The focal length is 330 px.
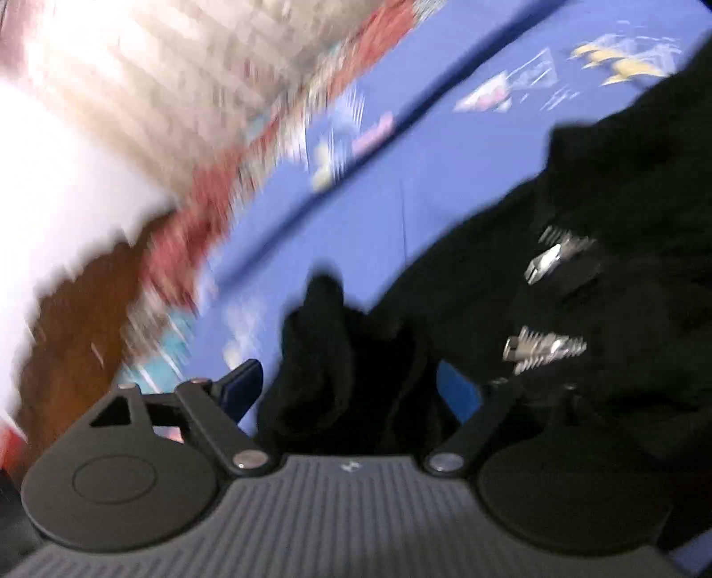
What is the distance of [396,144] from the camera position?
471 mm

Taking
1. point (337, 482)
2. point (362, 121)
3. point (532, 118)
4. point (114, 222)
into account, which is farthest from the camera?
point (114, 222)

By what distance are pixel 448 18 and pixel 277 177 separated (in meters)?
0.482

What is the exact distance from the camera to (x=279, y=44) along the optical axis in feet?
3.353

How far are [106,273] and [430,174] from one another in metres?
1.303

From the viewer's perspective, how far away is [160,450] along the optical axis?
0.052m

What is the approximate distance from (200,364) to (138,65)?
1.373 m

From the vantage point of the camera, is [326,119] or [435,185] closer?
[435,185]

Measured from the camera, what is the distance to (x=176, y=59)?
103.7 cm

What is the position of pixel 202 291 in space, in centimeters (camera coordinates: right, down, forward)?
(-43.8, 2.5, 92.2)

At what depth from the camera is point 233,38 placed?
987mm

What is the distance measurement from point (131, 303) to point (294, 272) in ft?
3.295

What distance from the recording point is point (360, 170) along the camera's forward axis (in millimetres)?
522

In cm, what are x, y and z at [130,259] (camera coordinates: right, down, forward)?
(-93.0, -10.0, 118.7)

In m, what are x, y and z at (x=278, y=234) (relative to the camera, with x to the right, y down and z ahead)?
(-0.142, -0.098, 0.657)

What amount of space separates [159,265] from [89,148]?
0.927 metres

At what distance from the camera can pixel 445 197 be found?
296 millimetres

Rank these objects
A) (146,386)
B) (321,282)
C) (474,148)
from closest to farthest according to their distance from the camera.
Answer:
(321,282) → (474,148) → (146,386)

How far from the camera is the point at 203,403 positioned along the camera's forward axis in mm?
76

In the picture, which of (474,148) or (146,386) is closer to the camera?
(474,148)

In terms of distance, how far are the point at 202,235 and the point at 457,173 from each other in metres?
0.931

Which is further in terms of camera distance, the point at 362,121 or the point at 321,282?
the point at 362,121

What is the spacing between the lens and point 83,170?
1.177 meters
